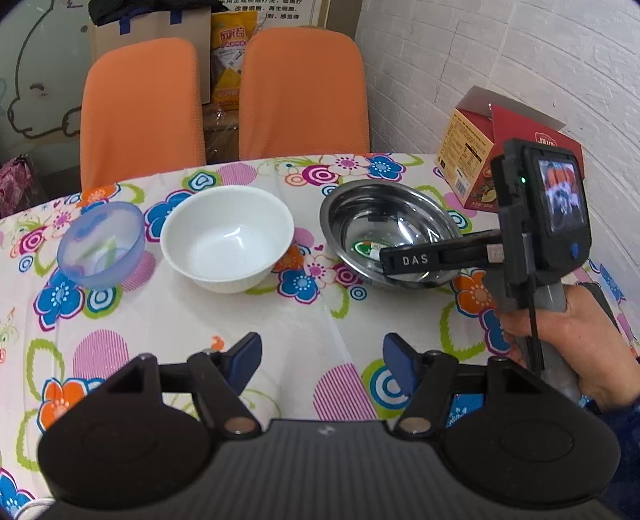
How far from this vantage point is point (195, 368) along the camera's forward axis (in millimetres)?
86

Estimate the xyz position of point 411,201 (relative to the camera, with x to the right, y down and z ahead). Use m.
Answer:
(0.088, -0.070, 0.313)

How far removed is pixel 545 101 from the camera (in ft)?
1.30

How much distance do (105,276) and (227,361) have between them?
0.18 m

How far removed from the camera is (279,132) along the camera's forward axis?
0.76 m

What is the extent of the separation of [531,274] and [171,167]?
2.620 feet

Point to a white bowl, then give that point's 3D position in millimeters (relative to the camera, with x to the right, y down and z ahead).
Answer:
[228,240], at (-104, -26, 290)

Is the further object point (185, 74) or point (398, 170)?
point (185, 74)

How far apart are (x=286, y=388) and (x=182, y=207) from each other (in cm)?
18.3

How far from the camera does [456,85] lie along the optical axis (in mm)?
606

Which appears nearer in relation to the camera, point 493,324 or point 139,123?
point 493,324

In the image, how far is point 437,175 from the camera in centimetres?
44.0

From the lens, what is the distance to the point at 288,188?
361 mm

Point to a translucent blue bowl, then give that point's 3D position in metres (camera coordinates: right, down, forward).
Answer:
(100, 244), at (-0.257, -0.024, 0.259)

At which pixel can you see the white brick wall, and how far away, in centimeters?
(500, 60), 45.7 centimeters

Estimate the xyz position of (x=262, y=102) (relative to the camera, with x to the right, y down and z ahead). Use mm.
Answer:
(-181, -433, 691)

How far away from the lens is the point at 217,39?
779 mm

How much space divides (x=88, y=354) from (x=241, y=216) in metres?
0.20

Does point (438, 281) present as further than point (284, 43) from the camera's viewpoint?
No

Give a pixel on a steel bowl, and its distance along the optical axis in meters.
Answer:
[384,216], 0.315 meters

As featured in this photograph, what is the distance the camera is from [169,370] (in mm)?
87
